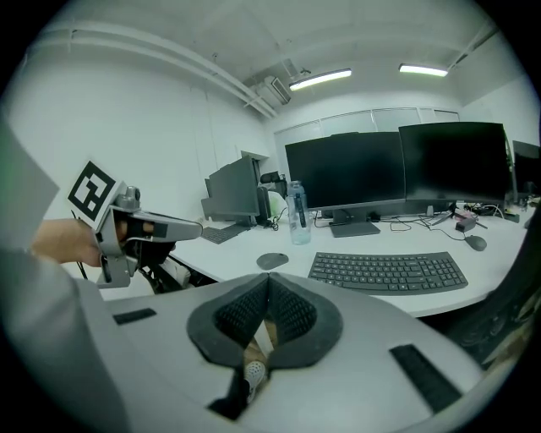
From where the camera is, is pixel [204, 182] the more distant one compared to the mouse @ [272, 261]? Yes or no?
yes
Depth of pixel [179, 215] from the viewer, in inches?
~50.6 inches
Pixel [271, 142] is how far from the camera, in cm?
~304.1 centimetres
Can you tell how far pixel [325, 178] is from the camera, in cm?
~52.3 centimetres
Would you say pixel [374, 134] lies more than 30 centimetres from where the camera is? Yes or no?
yes
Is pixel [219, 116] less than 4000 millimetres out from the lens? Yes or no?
yes
